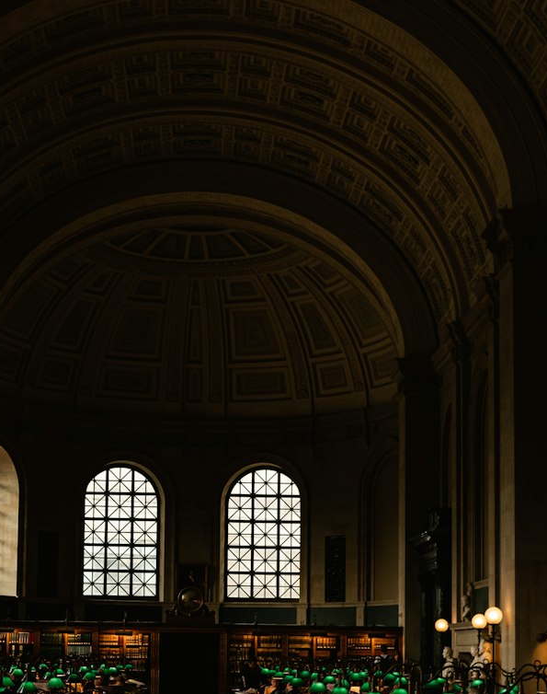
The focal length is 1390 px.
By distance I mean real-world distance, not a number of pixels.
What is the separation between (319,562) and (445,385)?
1069cm

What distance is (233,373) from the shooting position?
45.1m

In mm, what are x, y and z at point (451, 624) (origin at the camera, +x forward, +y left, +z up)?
(31877, -4090, -6361)

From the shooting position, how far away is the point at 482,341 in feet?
99.7

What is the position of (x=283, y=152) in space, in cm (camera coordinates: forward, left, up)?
(3608, -25, 502)

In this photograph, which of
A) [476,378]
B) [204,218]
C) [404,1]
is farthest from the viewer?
[204,218]

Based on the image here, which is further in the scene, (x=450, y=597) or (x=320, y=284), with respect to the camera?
(x=320, y=284)

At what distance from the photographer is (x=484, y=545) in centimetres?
2937

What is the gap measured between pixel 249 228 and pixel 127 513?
10917mm

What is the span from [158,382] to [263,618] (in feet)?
27.2

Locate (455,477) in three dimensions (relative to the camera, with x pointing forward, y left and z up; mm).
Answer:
(32241, -4204, -3011)

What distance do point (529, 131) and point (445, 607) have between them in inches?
483

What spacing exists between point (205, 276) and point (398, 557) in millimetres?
10802

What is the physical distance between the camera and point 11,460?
42.1 m

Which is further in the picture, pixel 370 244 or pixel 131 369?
pixel 131 369

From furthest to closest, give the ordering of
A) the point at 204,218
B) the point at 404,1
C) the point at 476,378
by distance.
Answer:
the point at 204,218, the point at 476,378, the point at 404,1

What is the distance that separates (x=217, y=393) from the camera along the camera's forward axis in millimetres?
45222

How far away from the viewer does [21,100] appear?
30835mm

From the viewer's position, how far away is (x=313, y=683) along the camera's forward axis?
76.5ft

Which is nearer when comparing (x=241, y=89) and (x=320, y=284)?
(x=241, y=89)

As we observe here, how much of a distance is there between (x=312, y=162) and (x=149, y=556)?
15.2 metres

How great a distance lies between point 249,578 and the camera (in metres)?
44.6

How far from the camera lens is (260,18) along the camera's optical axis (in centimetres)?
2980
